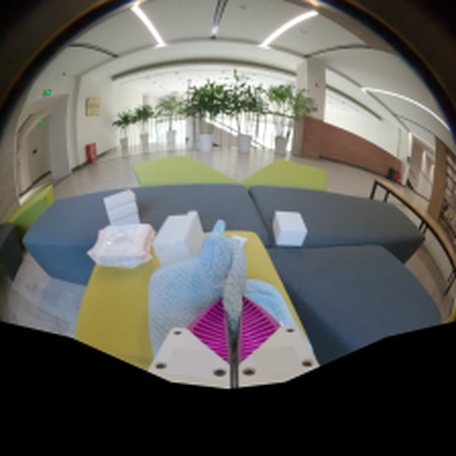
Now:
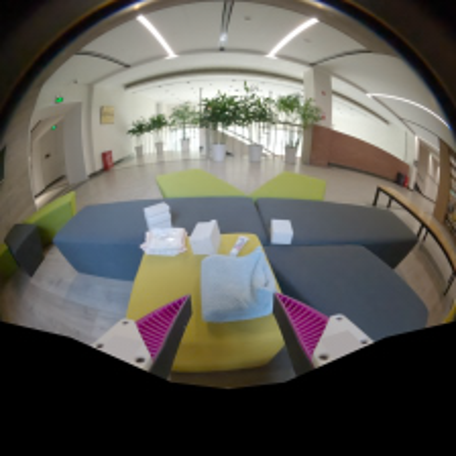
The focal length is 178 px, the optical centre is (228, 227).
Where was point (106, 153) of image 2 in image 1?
[90, 146]
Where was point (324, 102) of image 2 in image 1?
[317, 94]
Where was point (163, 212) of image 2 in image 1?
[128, 203]
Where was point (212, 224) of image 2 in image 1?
[191, 219]
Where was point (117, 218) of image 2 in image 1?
[81, 213]
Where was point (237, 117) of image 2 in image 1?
[225, 106]
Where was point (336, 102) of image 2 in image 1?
[328, 96]
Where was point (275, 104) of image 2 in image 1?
[267, 94]
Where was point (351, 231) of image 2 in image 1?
[365, 227]
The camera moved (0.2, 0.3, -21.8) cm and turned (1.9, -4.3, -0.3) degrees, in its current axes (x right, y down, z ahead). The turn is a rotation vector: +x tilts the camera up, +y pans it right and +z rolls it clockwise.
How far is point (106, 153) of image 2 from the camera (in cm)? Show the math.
In image 1: (90, 146)
Lens distortion: too large to triangulate
Depth by eye: about 397.8 cm
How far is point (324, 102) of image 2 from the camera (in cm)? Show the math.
In image 1: (317, 94)
Lens distortion: too large to triangulate
Depth by eye: about 327.9 cm
